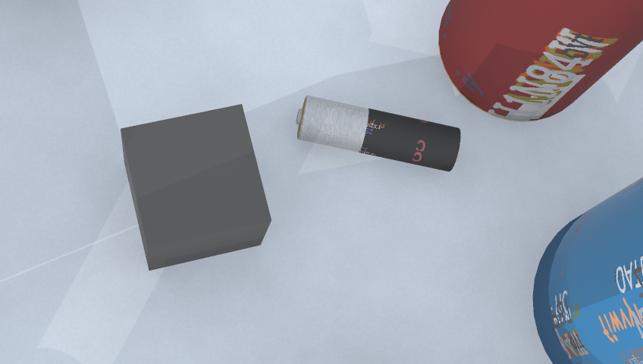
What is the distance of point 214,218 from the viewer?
0.301 meters

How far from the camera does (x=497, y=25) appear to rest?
30.8cm

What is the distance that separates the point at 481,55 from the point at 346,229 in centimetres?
6.8

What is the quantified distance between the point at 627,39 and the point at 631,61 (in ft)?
0.281

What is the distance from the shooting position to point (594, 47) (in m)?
0.292

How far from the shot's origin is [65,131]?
33.7 centimetres

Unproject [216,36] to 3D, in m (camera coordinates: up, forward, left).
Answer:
(0.047, 0.352, 0.034)

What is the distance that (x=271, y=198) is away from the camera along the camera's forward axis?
34.1 cm

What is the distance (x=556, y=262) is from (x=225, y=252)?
10.1 centimetres

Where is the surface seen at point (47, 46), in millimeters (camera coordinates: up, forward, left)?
(43, 343, 86)

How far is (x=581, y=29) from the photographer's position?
283 millimetres

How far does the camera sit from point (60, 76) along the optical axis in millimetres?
341

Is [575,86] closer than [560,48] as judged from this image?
No

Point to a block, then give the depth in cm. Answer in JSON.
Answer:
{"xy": [195, 186], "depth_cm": 30.2}

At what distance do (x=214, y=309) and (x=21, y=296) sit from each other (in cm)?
5.7

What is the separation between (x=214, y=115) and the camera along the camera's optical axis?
30.8 cm

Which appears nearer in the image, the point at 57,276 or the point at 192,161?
the point at 192,161

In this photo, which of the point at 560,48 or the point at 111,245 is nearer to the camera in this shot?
the point at 560,48
